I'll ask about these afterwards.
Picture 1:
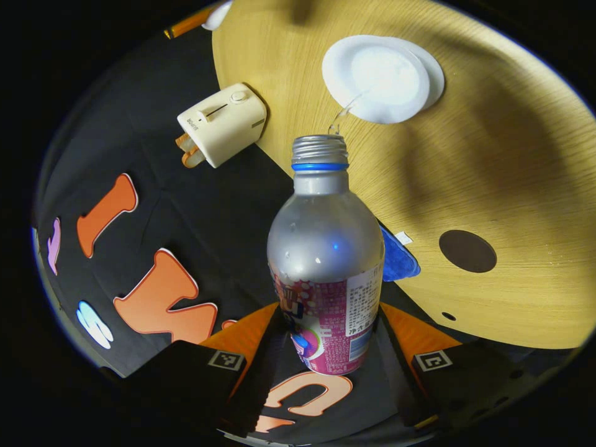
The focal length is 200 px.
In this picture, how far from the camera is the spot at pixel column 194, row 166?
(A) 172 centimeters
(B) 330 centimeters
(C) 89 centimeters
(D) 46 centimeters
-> D
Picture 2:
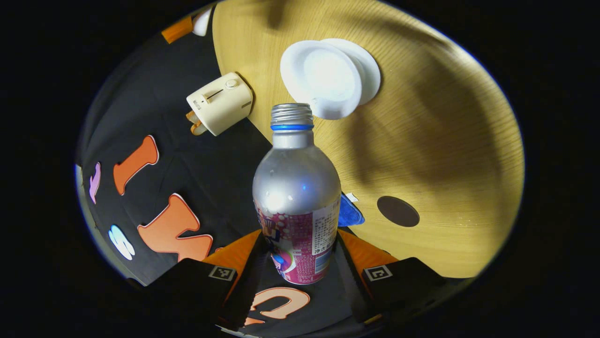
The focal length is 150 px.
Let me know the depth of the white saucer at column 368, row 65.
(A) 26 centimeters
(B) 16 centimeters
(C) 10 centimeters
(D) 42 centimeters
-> C
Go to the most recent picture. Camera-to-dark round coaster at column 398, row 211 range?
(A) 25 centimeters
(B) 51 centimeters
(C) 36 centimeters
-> A
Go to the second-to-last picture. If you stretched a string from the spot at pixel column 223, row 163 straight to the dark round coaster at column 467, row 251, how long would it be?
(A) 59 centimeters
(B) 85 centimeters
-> A
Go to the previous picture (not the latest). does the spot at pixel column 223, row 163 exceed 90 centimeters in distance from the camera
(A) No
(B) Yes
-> A
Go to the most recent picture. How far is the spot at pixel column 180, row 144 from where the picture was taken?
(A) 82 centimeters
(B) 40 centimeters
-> B
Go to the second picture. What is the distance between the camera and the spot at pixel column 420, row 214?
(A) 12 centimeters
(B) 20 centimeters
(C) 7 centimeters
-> B
